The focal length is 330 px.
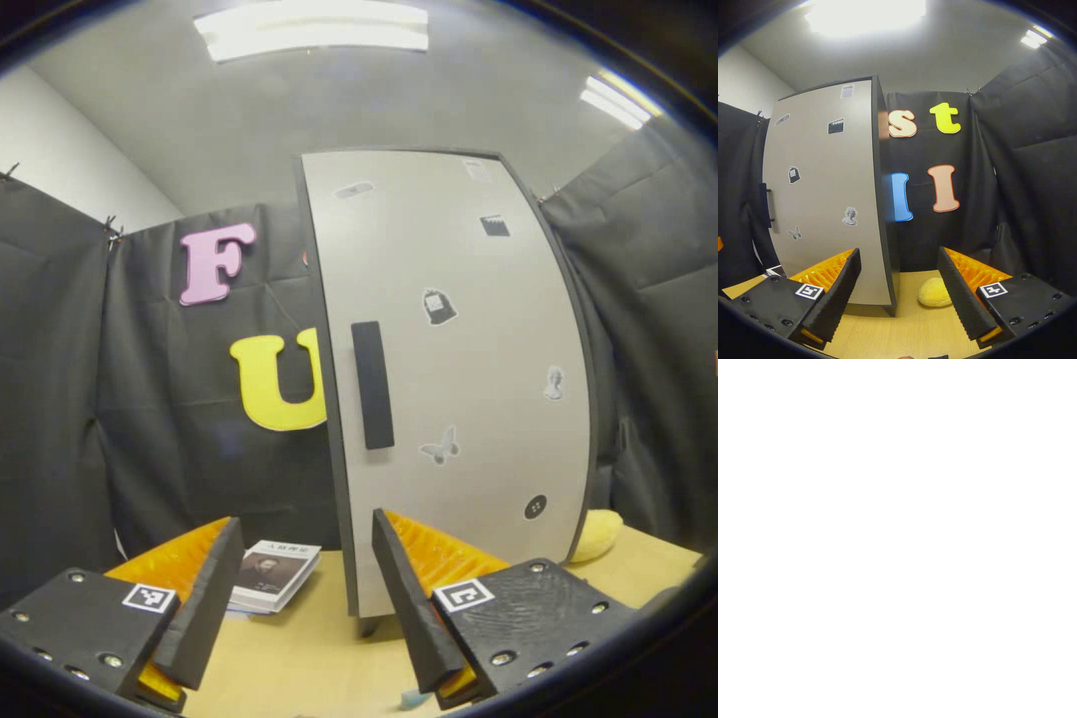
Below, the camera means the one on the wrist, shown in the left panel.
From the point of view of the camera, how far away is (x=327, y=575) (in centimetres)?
64.5

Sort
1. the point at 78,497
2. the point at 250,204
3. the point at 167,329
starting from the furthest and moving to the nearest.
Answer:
the point at 250,204
the point at 167,329
the point at 78,497

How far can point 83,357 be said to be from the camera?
0.737m

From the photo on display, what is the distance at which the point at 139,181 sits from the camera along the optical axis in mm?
1567

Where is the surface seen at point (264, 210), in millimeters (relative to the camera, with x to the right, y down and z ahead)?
(-336, -644, 1040)

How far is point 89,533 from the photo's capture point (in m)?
0.540

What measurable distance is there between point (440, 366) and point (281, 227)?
91.3cm

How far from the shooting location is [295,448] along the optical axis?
0.865 metres

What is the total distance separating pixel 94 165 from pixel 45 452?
1854 mm

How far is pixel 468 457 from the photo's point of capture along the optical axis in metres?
0.363

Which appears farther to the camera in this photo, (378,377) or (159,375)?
(159,375)

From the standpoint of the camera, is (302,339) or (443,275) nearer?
(443,275)

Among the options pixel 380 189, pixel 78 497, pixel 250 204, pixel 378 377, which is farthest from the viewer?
pixel 250 204

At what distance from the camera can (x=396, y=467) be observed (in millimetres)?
361

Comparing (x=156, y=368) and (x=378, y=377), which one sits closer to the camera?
(x=378, y=377)

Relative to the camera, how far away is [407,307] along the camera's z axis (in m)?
0.387

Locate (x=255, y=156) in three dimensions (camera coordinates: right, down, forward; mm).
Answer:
(-683, -1717, 1825)

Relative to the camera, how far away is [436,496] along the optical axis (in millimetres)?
356

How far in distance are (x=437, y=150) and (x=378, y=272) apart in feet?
1.045

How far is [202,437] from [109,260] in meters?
0.896

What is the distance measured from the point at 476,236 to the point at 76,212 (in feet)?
4.417

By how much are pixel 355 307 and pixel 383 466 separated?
0.723 feet

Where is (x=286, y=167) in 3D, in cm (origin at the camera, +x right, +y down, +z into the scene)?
(-48.6, -168.8, 200.8)
